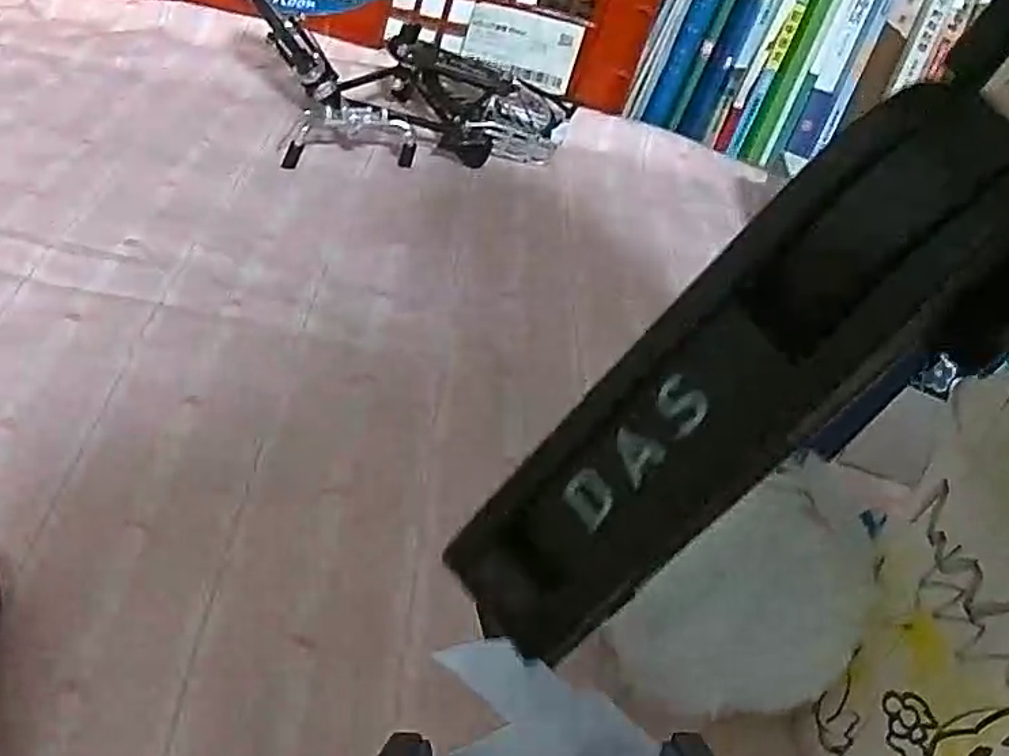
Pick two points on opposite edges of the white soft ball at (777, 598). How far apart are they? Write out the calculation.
Actual span ≈ 6.0 cm
Edges: (658, 704), (862, 524)
Span in the image = √((862 − 658)² + (704 − 524)²) = 272 px
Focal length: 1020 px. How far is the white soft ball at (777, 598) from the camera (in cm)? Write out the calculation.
Distance = focal length × actual span / span in the image = 1020 × 6.0 / 272 = 22.5 cm
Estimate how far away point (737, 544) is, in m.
0.209
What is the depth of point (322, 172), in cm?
38.2
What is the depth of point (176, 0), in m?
0.469
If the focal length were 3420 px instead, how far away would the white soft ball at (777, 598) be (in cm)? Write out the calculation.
Distance = focal length × actual span / span in the image = 3420 × 6.0 / 272 = 75.4 cm
